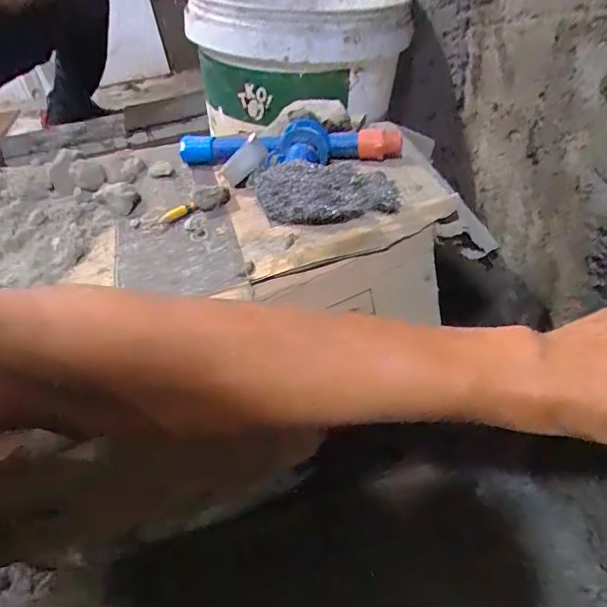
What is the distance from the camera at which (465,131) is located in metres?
0.609

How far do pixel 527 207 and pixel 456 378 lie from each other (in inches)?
13.44

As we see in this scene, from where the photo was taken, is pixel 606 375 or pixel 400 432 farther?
pixel 400 432

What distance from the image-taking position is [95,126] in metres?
1.198

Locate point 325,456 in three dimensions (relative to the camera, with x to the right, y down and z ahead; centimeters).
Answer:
(2.6, 18.5, 60.3)

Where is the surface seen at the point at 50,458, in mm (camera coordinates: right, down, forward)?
(-161, 99, 317)

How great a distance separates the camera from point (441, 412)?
0.252 meters

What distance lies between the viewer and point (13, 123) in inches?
79.52

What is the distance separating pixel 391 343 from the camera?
245 millimetres

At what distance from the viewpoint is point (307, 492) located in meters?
0.590

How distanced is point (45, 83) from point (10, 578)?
5.154 ft

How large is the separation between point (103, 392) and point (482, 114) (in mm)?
528

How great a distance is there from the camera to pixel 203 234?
0.400m

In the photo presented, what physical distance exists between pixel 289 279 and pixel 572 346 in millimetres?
183

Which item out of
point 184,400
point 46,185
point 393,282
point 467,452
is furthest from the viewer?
point 467,452

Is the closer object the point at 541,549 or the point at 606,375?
the point at 606,375

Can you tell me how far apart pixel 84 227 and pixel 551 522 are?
0.543 meters

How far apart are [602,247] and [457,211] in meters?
0.107

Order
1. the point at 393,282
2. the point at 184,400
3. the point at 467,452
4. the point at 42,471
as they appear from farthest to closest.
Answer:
the point at 467,452 > the point at 393,282 > the point at 42,471 > the point at 184,400

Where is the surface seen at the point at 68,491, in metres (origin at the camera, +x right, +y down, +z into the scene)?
(-0.160, 0.128, 0.339)

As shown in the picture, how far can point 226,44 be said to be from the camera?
614mm

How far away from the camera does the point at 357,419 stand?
0.252 meters
